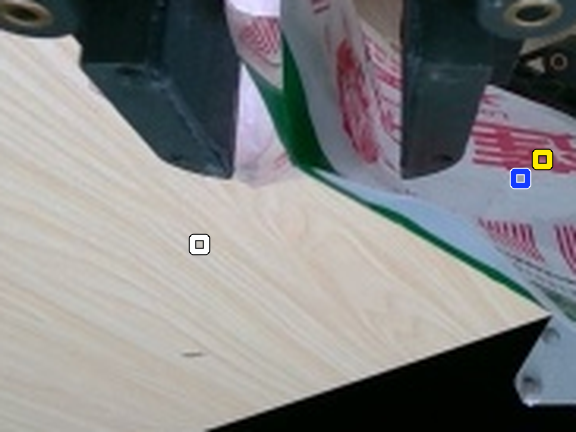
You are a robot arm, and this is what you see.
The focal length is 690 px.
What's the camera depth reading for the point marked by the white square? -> 0.385 metres
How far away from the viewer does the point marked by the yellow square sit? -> 0.143 metres
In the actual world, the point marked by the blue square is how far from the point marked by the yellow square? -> 0.007 metres
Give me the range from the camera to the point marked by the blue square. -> 0.141 metres
